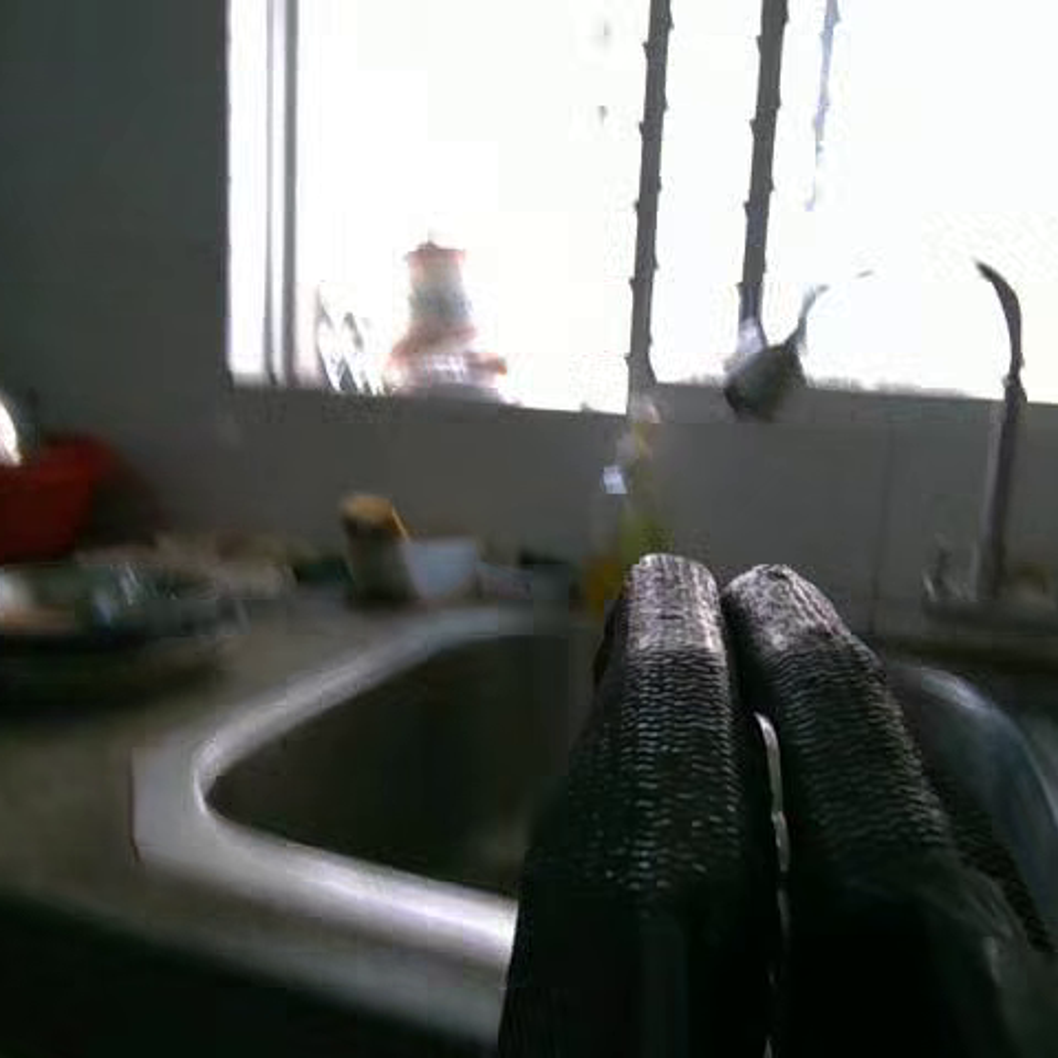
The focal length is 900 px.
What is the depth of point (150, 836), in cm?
38.3
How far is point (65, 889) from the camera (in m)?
0.344
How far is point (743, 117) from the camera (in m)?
0.847
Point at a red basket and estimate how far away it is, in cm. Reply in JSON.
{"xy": [25, 512], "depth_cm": 84.5}
